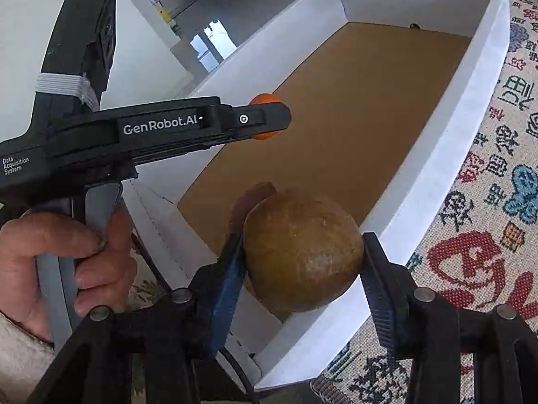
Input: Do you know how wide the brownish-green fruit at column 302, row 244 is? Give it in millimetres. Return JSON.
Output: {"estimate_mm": 45}
